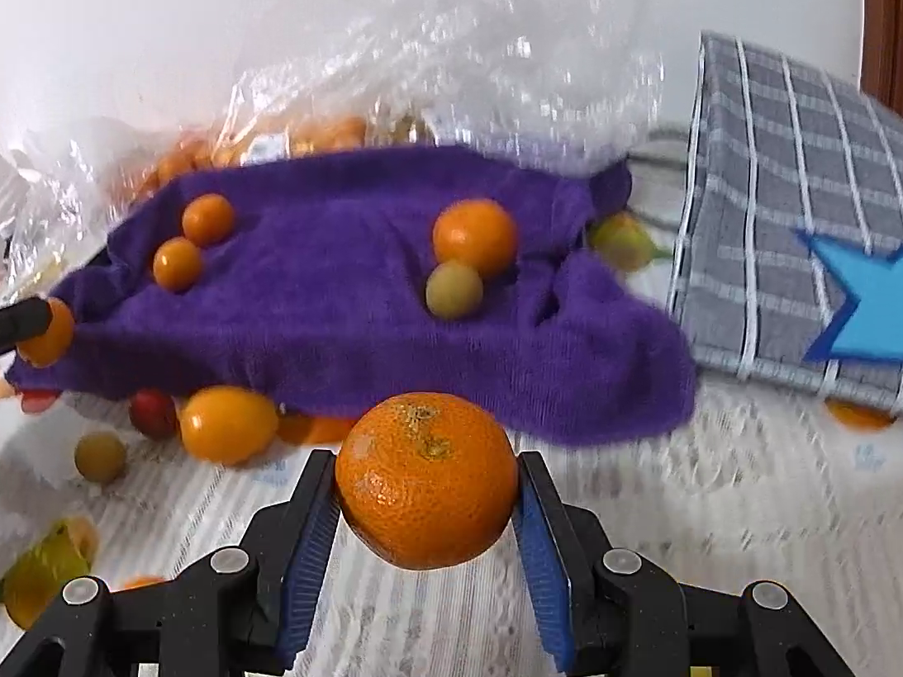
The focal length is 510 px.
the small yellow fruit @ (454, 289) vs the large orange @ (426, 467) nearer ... large orange
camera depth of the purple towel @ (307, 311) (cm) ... 26.9
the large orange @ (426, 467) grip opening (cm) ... 3.9
